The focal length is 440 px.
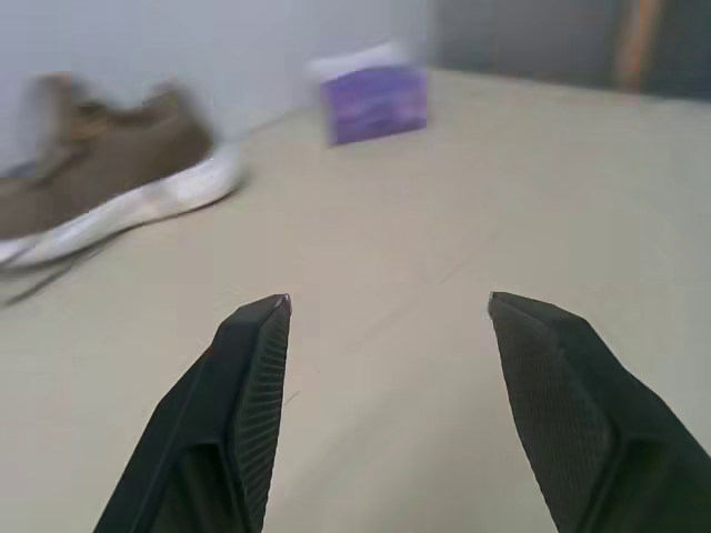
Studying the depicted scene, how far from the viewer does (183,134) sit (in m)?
0.429

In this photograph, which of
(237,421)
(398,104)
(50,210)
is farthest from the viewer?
(398,104)

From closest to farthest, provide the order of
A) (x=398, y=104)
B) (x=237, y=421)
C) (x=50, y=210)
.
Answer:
1. (x=237, y=421)
2. (x=50, y=210)
3. (x=398, y=104)

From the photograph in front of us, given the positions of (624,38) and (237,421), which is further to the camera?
(624,38)

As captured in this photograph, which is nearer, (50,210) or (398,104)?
(50,210)

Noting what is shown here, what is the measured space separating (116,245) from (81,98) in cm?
15.2

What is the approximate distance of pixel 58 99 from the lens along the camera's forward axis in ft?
1.294

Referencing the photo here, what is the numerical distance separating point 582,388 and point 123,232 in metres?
0.458

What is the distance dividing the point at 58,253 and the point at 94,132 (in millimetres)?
111

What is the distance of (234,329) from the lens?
0.254ft

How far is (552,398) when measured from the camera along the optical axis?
0.073 m

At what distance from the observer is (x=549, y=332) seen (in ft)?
0.246

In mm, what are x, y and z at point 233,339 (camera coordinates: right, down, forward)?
(-21, 12, 75)

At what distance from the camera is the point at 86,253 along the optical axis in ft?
1.345

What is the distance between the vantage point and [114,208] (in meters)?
0.399

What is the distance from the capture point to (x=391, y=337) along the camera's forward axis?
0.273 meters

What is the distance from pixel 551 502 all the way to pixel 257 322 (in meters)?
0.060

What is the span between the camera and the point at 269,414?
7.7 centimetres

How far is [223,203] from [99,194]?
0.385ft

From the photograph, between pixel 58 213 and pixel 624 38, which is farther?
pixel 624 38

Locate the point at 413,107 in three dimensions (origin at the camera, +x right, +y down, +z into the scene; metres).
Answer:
(0.071, -0.197, 0.528)

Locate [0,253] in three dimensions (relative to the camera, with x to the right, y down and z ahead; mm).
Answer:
(-290, -13, 353)
